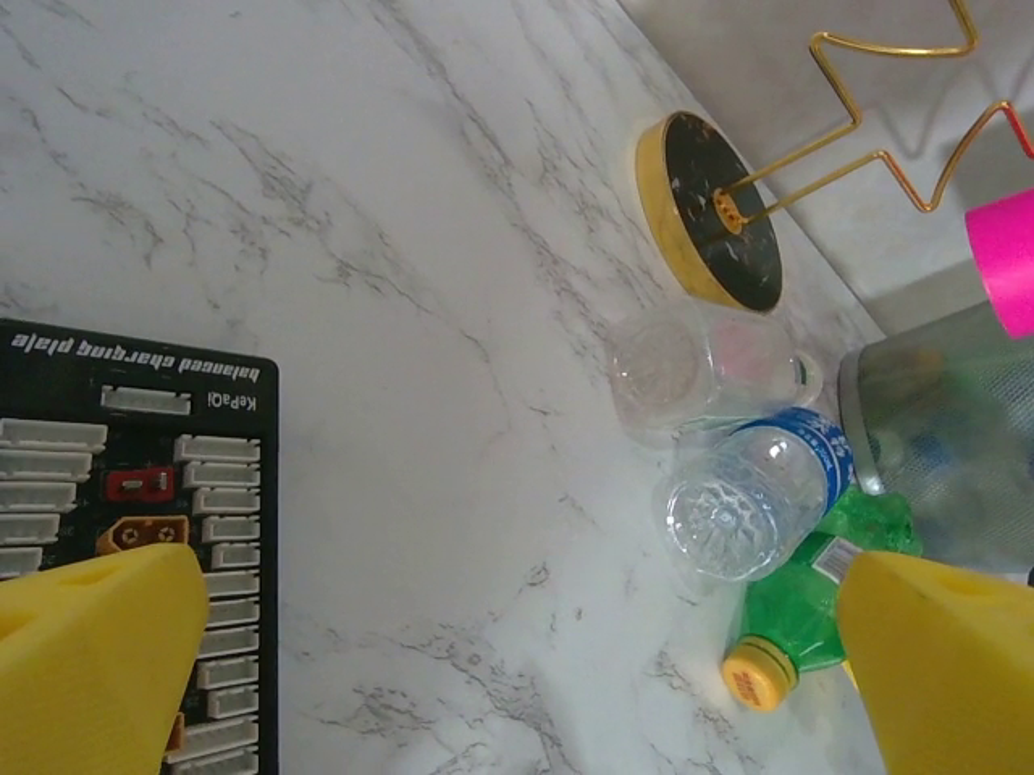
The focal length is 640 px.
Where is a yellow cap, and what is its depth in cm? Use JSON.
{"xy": [760, 674], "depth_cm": 29.2}
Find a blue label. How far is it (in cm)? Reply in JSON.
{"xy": [805, 423], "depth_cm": 34.1}
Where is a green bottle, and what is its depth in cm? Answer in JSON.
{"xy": [787, 638], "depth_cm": 30.9}
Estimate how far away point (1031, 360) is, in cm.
44.2
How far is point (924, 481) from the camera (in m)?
0.484
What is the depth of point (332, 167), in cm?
24.1
